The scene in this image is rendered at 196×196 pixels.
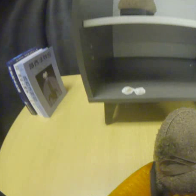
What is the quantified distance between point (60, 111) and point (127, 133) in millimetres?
287

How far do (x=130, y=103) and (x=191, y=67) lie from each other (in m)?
0.264

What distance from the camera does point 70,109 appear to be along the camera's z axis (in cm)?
53.6

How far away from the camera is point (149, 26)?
17.88 inches

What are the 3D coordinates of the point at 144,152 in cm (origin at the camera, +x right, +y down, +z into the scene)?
(10.8, 15.9, 31.9)

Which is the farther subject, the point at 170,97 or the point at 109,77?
the point at 109,77

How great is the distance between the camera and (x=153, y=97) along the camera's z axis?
0.302 meters

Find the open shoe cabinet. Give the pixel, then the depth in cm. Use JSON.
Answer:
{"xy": [155, 92], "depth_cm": 31.6}

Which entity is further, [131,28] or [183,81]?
[131,28]

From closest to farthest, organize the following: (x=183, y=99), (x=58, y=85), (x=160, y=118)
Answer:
(x=183, y=99), (x=160, y=118), (x=58, y=85)

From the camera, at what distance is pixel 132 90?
0.335 metres

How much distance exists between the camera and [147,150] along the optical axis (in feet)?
1.053

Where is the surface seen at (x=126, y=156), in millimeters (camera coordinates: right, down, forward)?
(61, 169, 323)

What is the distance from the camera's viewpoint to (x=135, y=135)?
0.371 metres

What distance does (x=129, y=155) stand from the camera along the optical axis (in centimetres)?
32.5

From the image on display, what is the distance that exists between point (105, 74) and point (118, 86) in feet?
0.295

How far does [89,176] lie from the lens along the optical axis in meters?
0.303

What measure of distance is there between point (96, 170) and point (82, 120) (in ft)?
0.662
